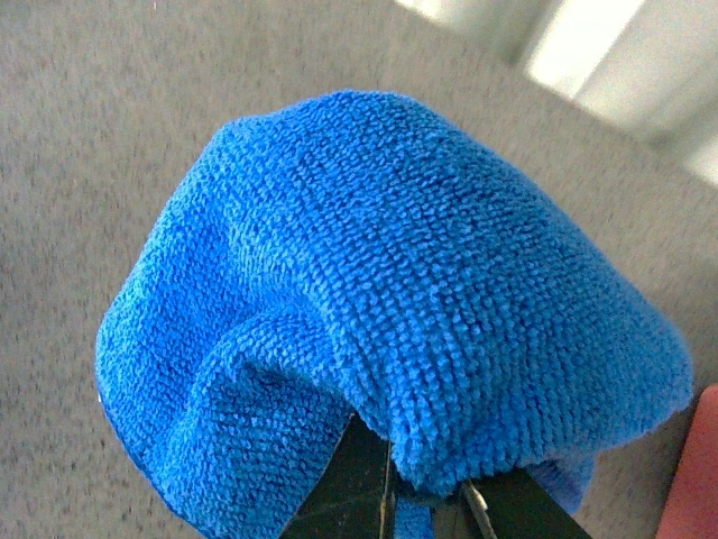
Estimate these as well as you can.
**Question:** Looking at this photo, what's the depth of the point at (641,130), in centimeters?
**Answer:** I'd estimate 39.3 centimeters.

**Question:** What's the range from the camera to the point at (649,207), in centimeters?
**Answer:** It's 35.9 centimeters away.

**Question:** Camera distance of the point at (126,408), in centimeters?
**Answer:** The depth is 10.6 centimeters.

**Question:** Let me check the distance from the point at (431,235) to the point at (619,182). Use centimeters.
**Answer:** The distance is about 36.3 centimeters.

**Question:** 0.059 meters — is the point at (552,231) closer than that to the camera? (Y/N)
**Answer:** N

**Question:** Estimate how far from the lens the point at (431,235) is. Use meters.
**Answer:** I'd say 0.073 meters.

